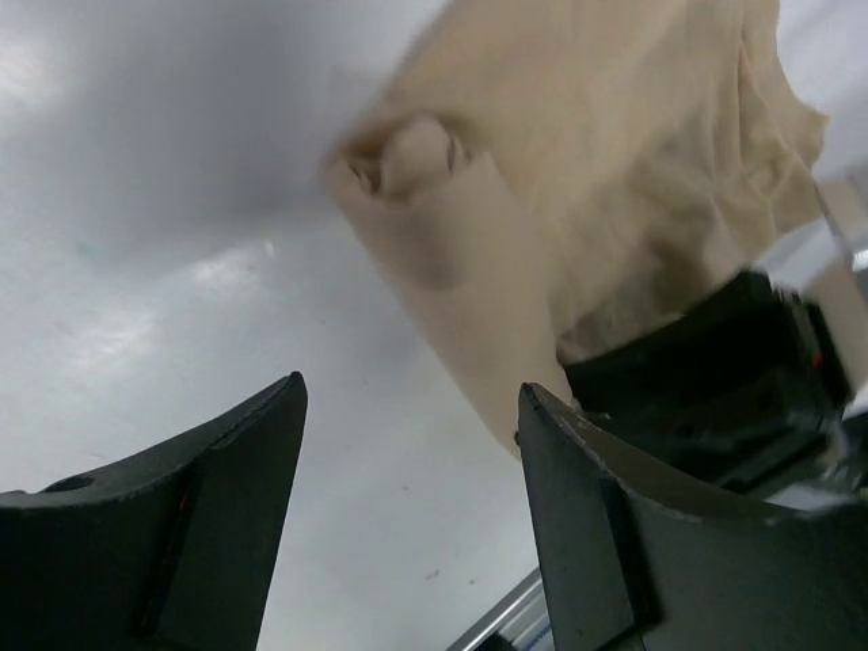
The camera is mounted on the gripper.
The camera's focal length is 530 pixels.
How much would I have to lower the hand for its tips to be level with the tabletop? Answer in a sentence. The tool tip's height over the tabletop is 8.8 cm.
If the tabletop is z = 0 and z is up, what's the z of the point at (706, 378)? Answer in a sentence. The point at (706, 378) is 7.8 cm above the tabletop.
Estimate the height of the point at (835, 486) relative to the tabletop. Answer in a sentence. Relative to the tabletop, the height of the point at (835, 486) is 13.6 cm.
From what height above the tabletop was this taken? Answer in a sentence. The lens's height over the tabletop is 19.9 cm.
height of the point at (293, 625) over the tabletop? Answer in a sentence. Measured up from the tabletop, the point at (293, 625) is at 0.0 cm.
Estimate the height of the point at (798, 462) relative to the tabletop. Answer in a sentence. Relative to the tabletop, the height of the point at (798, 462) is 13.2 cm.
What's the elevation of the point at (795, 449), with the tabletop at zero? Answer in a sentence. The point at (795, 449) is 13.1 cm above the tabletop.
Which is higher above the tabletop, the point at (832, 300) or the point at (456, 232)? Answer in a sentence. Of the point at (832, 300) and the point at (456, 232), the point at (832, 300) is higher.
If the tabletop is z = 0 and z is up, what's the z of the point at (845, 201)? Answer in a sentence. The point at (845, 201) is 10.9 cm above the tabletop.
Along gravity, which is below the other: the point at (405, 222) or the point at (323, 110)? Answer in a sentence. Of the point at (405, 222) and the point at (323, 110), the point at (323, 110) is lower.
